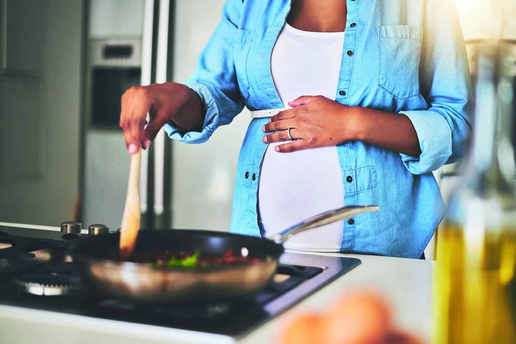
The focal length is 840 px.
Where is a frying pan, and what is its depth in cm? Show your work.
Location: (189, 280)
Endpoints: (81, 276), (378, 207)
Size in the image = sqrt((378 - 81)^2 + (276 - 207)^2) = 305 px
True size ≈ 37.0 cm
Depth = focal length * true size / size in the image = 840 * 37.0 / 305 = 101.9 cm
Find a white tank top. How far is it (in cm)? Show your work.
Location: (304, 167)
Endpoints: (300, 249), (307, 32)
Size in the image = sqrt((307 - 300)^2 + (249 - 32)^2) = 217 px
True size ≈ 47.9 cm
Depth = focal length * true size / size in the image = 840 * 47.9 / 217 = 185.4 cm
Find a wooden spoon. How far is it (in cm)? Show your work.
Location: (131, 208)
Endpoints: (126, 259), (140, 147)
Size in the image = sqrt((140 - 126)^2 + (259 - 147)^2) = 113 px
True size ≈ 15.8 cm
Depth = focal length * true size / size in the image = 840 * 15.8 / 113 = 117.5 cm
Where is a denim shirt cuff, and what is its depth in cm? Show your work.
Location: (429, 142)
Endpoints: (426, 172), (431, 110)
Size in the image = sqrt((431 - 426)^2 + (172 - 110)^2) = 62 px
True size ≈ 13.2 cm
Depth = focal length * true size / size in the image = 840 * 13.2 / 62 = 178.8 cm
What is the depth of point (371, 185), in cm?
180.5
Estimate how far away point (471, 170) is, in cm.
84.2
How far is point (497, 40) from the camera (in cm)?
79.1
